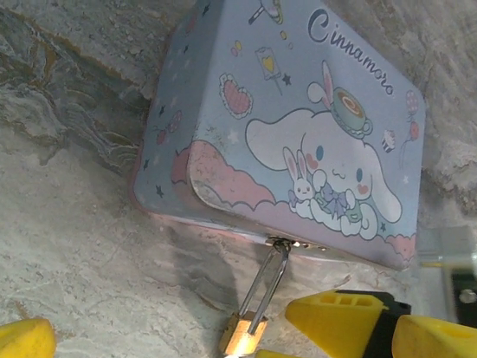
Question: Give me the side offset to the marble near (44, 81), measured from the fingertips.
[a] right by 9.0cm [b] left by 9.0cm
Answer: [b]

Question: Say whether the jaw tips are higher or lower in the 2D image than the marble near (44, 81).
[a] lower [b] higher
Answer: [a]

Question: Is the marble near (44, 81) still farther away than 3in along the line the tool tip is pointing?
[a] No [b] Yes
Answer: [b]

